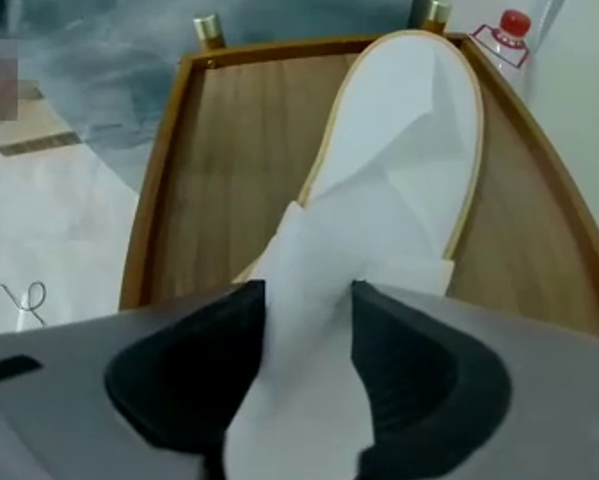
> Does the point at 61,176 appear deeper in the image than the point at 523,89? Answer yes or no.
yes
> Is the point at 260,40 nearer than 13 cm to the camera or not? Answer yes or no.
no
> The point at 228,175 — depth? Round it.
18 cm
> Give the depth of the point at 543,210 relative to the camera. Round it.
16 cm
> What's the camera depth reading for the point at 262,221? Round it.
17 cm
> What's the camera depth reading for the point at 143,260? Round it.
15 cm
